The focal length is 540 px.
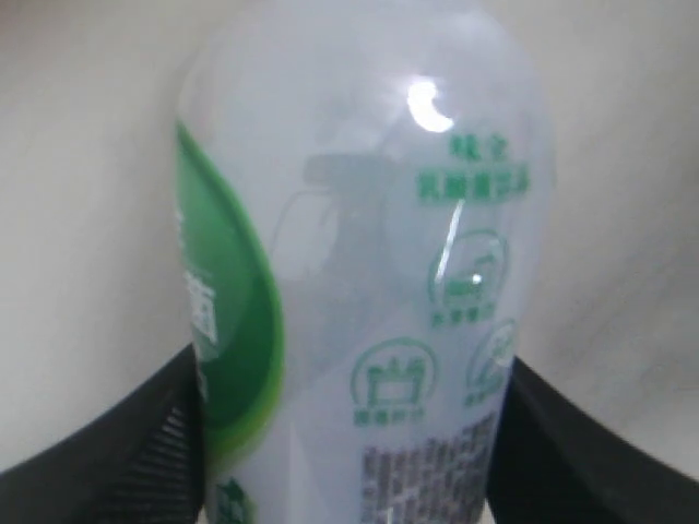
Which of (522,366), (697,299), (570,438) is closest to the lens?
(570,438)

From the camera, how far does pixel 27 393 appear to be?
0.490 feet

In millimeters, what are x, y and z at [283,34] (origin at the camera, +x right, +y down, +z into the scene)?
(-14, -44, 116)

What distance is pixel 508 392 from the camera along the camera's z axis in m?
0.10

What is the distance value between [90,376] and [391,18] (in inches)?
4.72

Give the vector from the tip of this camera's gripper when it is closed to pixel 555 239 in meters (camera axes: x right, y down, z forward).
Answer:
(0.048, -0.031, 0.009)

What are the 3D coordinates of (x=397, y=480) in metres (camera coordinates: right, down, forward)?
(0.007, 0.036, 0.081)

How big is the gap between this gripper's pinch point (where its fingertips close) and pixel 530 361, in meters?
0.05

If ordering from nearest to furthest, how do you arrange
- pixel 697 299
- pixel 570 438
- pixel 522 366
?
pixel 570 438, pixel 522 366, pixel 697 299

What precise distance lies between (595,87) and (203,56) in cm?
8.7

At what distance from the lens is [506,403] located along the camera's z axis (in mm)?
97

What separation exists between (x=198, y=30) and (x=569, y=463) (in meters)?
0.11

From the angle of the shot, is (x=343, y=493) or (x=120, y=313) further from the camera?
(x=120, y=313)

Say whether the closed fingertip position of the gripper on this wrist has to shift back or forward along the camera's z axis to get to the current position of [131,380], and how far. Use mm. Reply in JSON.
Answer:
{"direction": "forward", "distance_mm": 27}

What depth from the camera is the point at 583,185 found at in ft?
0.41

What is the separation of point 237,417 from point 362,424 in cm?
1.9

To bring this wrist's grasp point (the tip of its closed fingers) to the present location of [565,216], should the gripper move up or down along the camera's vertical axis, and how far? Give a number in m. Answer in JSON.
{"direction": "up", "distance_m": 0.037}

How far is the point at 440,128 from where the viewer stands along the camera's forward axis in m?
0.12

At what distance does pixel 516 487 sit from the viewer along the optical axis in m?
0.09

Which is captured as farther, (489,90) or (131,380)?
(131,380)

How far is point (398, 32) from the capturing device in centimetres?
11.7

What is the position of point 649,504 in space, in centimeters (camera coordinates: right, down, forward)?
(3.5, 3.1, 6.2)

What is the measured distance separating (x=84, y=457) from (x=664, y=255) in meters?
0.13

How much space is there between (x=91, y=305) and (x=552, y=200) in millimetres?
118

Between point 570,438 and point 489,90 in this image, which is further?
point 489,90

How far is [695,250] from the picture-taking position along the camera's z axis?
5.02 inches

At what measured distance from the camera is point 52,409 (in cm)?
15.0
